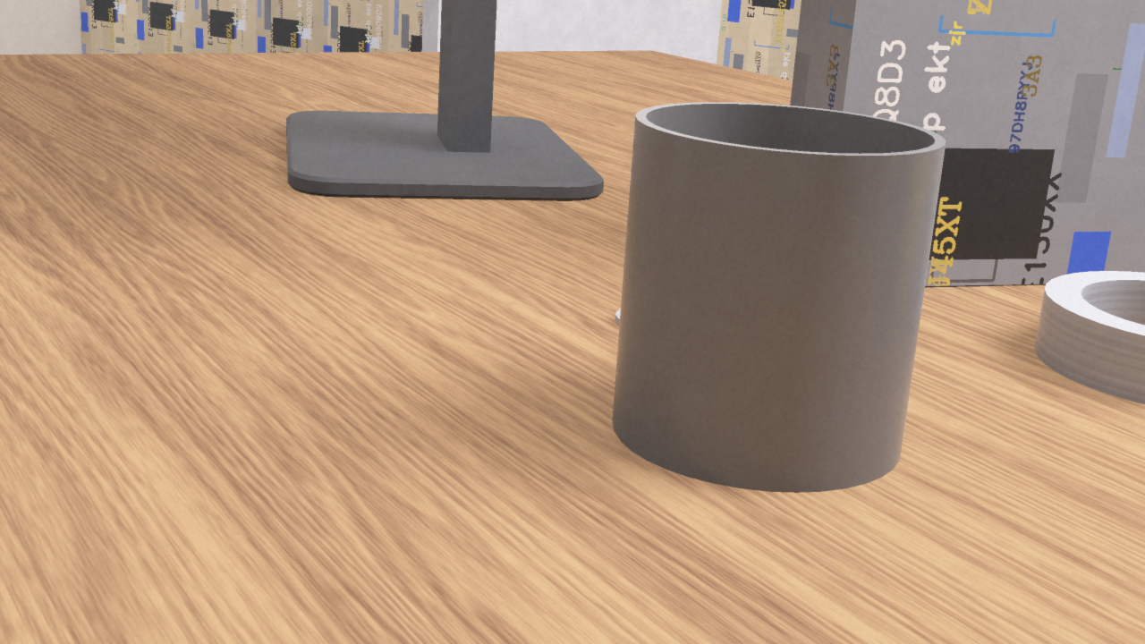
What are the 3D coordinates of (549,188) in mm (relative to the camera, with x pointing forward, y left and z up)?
(723, 12, 71)

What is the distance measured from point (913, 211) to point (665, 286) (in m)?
0.070

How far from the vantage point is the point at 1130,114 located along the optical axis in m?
0.605

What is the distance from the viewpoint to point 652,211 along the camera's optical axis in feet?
1.255

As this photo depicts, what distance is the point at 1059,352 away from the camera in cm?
49.9

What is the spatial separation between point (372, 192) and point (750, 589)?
0.425m

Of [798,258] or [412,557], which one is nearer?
[412,557]

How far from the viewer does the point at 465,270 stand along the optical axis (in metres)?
0.584

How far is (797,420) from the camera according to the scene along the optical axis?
377mm

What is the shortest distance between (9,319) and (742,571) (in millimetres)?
290

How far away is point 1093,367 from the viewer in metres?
0.484

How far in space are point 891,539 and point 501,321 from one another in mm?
203

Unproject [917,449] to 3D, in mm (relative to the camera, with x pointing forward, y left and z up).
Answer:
(420, -106, -39)

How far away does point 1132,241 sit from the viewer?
62.7 centimetres

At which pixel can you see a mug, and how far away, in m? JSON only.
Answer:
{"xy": [773, 292], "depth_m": 0.366}

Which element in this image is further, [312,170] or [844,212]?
[312,170]

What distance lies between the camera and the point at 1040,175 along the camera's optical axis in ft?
1.976

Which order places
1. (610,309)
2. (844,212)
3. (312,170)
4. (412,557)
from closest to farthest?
(412,557)
(844,212)
(610,309)
(312,170)
